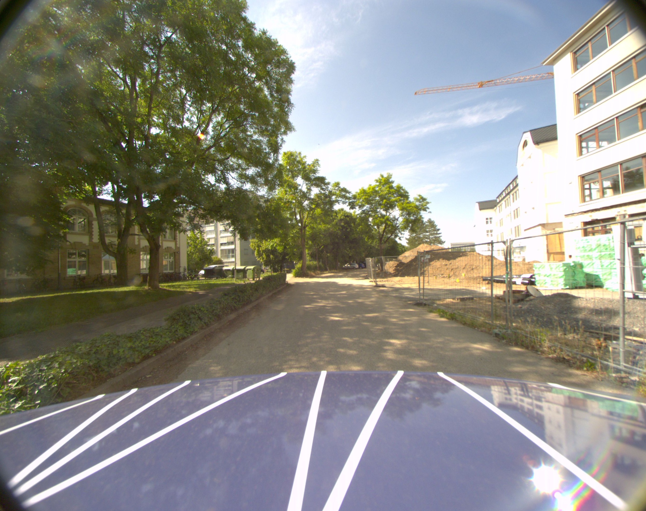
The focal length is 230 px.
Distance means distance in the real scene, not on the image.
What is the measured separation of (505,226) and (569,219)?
154 ft

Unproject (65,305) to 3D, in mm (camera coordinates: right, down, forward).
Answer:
(-10504, 1915, 9226)

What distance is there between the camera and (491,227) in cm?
7021

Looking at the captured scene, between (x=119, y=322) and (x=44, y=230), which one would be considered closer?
(x=119, y=322)

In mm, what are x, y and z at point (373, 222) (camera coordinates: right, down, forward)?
(5468, -3940, 25331)

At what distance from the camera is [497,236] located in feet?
227

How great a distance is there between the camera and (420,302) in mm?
8445

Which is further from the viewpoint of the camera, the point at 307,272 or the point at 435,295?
the point at 307,272

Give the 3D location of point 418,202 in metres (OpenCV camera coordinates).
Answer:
(10.23, -6.01, 24.62)

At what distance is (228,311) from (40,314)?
22.5 feet

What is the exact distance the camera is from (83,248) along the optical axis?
62.3 feet

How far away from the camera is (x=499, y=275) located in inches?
645

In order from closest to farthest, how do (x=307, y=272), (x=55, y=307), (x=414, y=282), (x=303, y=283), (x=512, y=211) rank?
(x=55, y=307) → (x=414, y=282) → (x=303, y=283) → (x=307, y=272) → (x=512, y=211)

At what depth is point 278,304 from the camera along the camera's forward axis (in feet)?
31.9

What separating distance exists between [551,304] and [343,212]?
109 ft

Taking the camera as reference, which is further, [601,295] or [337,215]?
[337,215]

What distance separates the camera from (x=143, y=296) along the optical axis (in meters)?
11.3

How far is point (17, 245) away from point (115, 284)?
13.1 meters

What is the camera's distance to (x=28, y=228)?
8867 mm

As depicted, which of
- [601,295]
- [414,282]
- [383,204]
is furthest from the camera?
[383,204]

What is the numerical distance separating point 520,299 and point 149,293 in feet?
53.1

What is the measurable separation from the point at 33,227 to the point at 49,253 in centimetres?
444

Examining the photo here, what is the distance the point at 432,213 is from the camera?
24.2 m
